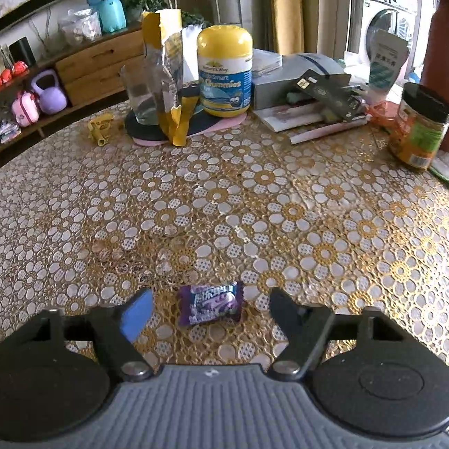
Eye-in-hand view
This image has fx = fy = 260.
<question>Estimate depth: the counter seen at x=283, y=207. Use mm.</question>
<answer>About 210mm.</answer>
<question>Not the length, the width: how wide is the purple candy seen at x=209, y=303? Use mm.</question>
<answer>About 23mm.</answer>
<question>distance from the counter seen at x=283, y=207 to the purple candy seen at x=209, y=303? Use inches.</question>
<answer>About 4.0in.</answer>
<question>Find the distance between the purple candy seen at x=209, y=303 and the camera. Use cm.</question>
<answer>About 16.0cm.</answer>
